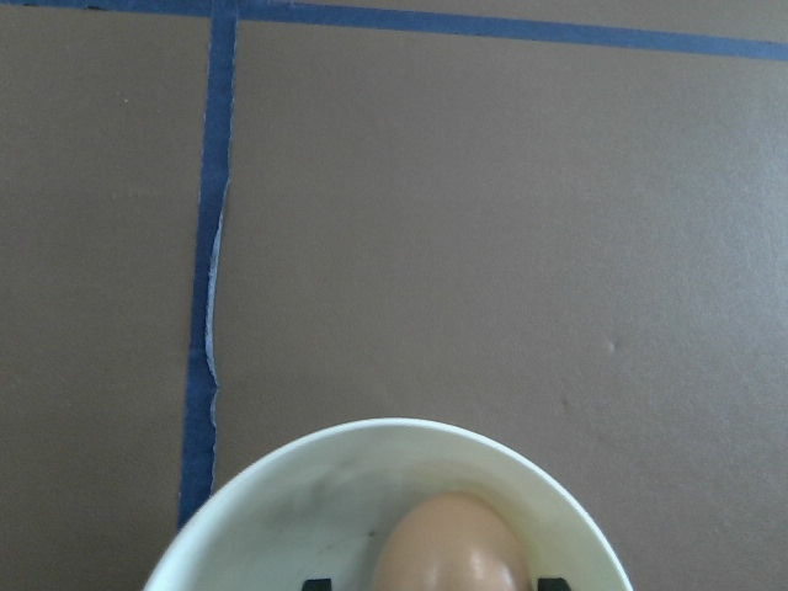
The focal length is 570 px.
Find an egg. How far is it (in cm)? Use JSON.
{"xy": [446, 549], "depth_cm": 15.5}
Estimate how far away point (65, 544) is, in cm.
16.6
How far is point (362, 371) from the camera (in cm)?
19.2
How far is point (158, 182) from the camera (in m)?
0.200
